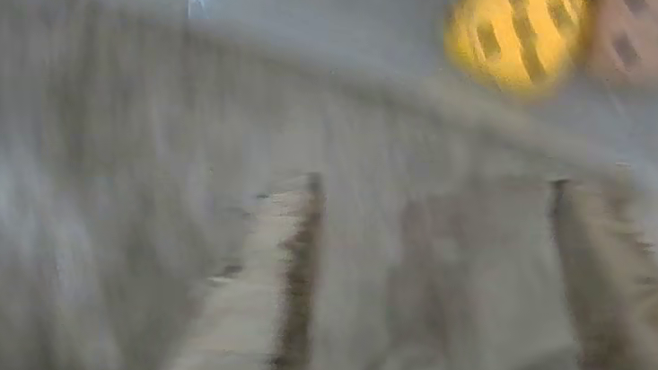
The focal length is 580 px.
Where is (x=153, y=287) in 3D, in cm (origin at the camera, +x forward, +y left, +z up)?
(37.4, 11.1, -6.6)

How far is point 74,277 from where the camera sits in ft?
1.235

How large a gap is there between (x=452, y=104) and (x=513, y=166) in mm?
51

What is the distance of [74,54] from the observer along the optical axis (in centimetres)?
32.1

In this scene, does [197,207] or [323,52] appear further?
[197,207]

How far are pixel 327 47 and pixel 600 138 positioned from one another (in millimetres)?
157

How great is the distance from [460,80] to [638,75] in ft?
0.295

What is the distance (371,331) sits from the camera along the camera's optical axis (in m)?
0.372

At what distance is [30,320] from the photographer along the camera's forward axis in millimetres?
392

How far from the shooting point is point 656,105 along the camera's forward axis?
0.976 feet

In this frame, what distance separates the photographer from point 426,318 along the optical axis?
364 millimetres

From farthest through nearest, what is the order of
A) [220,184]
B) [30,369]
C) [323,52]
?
1. [30,369]
2. [220,184]
3. [323,52]

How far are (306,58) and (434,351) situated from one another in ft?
0.672

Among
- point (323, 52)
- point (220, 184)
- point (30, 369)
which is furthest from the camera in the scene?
point (30, 369)

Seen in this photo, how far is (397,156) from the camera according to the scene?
0.325 meters

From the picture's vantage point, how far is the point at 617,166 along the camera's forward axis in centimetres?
31.4

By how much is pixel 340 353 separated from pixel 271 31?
8.20 inches

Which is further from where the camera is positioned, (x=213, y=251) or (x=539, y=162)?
(x=213, y=251)

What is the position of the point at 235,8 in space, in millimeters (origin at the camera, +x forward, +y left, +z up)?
(304, 46, 88)

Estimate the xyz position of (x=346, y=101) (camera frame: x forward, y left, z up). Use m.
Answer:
(0.316, -0.010, 0.044)

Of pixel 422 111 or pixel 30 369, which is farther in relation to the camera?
pixel 30 369

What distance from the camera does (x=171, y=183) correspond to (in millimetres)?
344

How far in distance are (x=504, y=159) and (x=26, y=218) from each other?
28.4 cm
